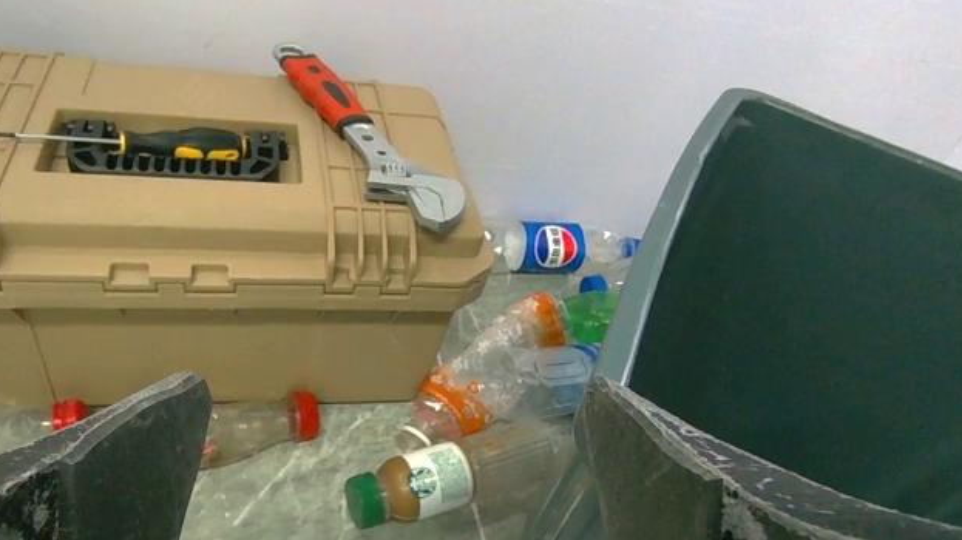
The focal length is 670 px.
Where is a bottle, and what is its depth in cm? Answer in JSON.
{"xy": [539, 244], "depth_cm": 74.3}
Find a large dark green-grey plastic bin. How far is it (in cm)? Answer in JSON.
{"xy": [825, 466], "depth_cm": 49.5}
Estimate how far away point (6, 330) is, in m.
0.450
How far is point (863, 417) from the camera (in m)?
0.462
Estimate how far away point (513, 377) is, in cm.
56.1
